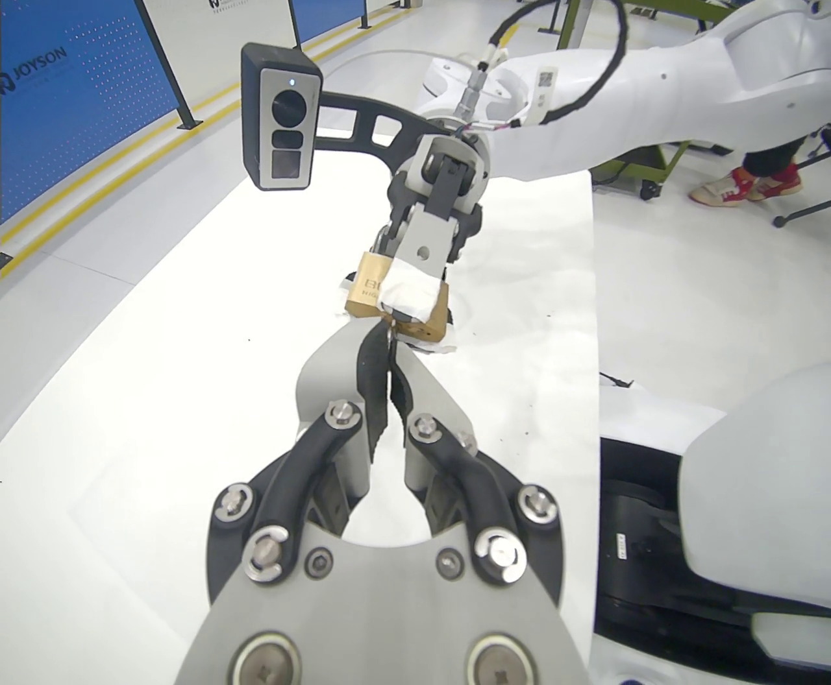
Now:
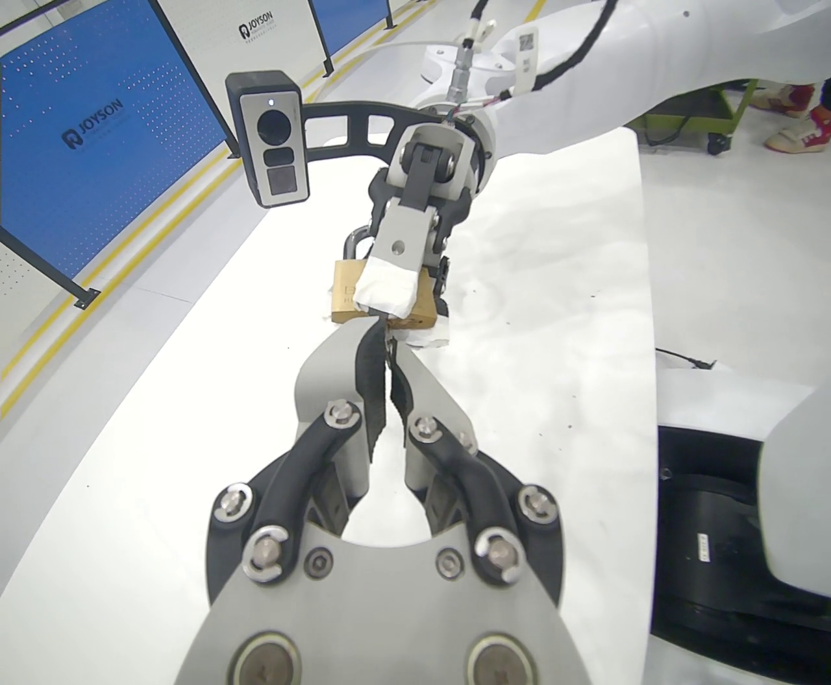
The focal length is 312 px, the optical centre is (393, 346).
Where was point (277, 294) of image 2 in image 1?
[237, 281]
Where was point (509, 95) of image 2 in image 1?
[519, 123]
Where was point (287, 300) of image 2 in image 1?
[248, 289]
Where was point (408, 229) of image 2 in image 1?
[433, 237]
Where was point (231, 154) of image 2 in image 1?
[182, 124]
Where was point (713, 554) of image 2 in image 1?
[629, 552]
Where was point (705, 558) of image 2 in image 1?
[623, 555]
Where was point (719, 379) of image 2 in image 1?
[639, 397]
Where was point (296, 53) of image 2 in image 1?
[264, 33]
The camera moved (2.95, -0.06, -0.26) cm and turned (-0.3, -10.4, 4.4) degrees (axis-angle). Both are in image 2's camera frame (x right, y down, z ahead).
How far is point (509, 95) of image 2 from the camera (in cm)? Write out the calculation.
Match in image 1: (519, 123)
Lens distortion: too large to triangulate
Estimated depth ~ 15.9 cm
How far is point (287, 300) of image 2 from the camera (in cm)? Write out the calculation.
Match in image 1: (248, 289)
Lens distortion: small
Without the rotation = (248, 289) rotated by (0.3, 10.4, -4.4) degrees = (308, 300)
Shift in x = 308 - 287 = 21 px
Pixels from centre = 308 - 393 = -85 px
Depth = (focal length * move right - pixels from centre * move ahead) / shift = (312 * 2.95 - (-85) * (-0.26)) / 21 = (920.4 - 22.1) / 21 = 898.3 / 21 = 42.8 cm
